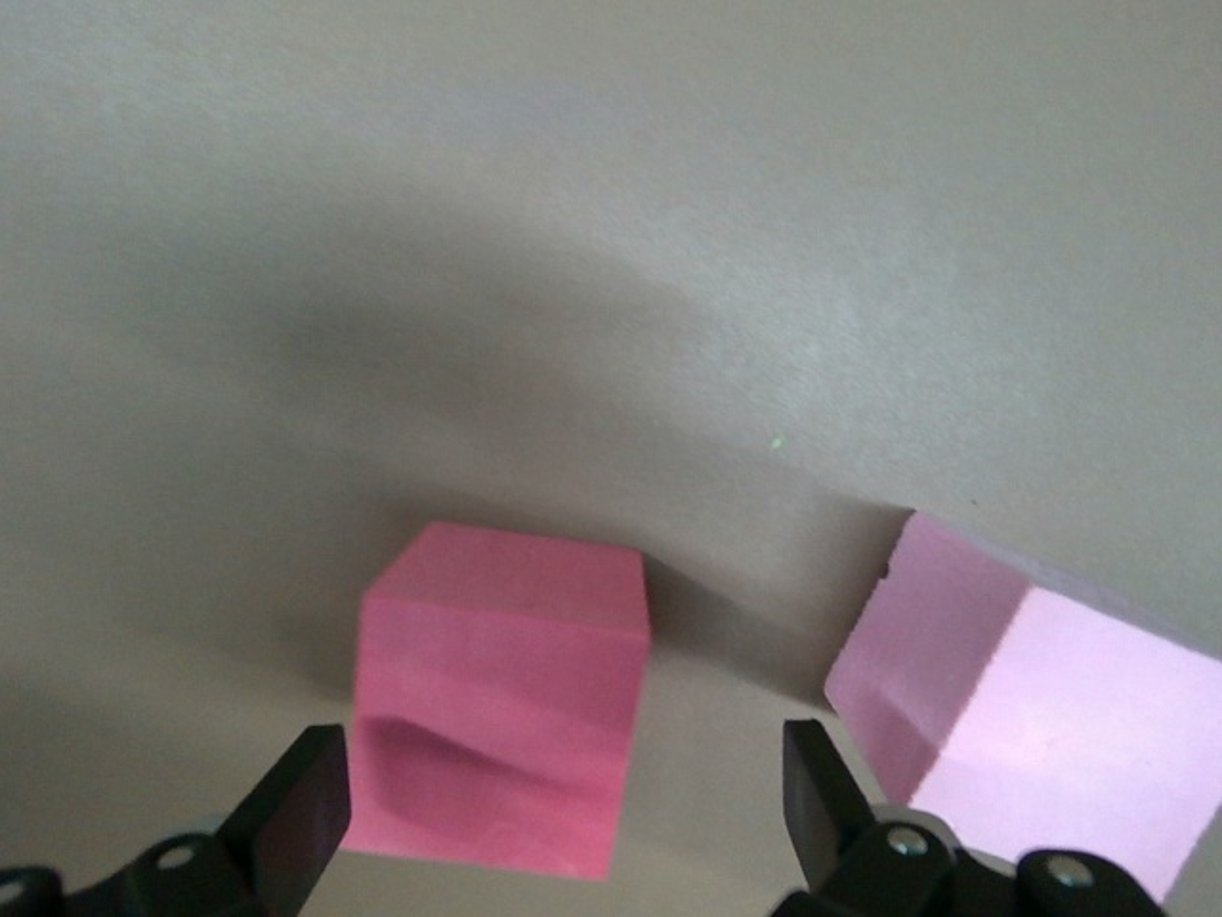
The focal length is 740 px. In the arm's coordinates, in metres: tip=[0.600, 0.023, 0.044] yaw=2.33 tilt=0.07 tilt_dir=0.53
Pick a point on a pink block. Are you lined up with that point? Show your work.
Pink block: at (503, 650)
Where the gripper would land: (566, 730)
Error right in the picture ≈ -0.012 m
Error up in the picture ≈ 0.024 m
Picture right, in the arm's axes = (cos(yaw), sin(yaw)) = (cos(2.33), sin(2.33)) = (-0.688, 0.725)
Picture up, in the arm's axes = (-sin(yaw), cos(yaw)) = (-0.725, -0.688)
Move = error right · picture right + error up · picture up = -0.012 · (-0.688, 0.725) + 0.024 · (-0.725, -0.688) = (-0.009, -0.025) m
Target = tip + move = (0.600, 0.023) + (-0.009, -0.025) = (0.591, -0.002) m
Distance to move = √((-0.009)² + (-0.025)²) = 0.027 m
Lined up (within 0.02 m)? 0.027 ≥ 0.02, so no
